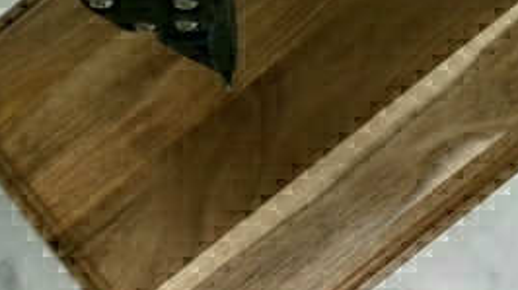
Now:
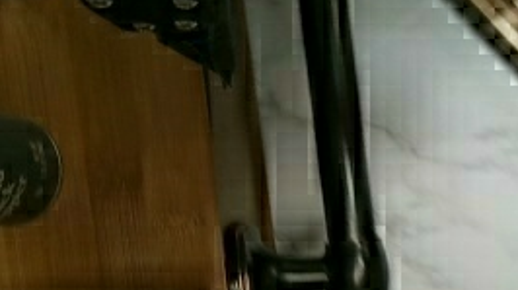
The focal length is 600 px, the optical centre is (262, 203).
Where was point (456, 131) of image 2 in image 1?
out of view
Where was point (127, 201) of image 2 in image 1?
out of view
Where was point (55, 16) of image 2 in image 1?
out of view
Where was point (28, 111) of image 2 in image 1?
out of view
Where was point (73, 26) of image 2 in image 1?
out of view
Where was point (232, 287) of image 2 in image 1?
out of view
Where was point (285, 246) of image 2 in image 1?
out of view
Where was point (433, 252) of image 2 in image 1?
out of view
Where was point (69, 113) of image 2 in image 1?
out of view
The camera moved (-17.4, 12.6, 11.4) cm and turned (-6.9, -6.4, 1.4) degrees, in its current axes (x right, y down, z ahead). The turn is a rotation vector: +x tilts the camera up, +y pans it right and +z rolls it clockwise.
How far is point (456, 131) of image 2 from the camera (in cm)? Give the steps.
In image 1: out of view, so can't triangulate
Estimated depth: about 32.9 cm
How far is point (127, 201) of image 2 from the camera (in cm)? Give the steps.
In image 1: out of view, so can't triangulate
Estimated depth: about 22.6 cm
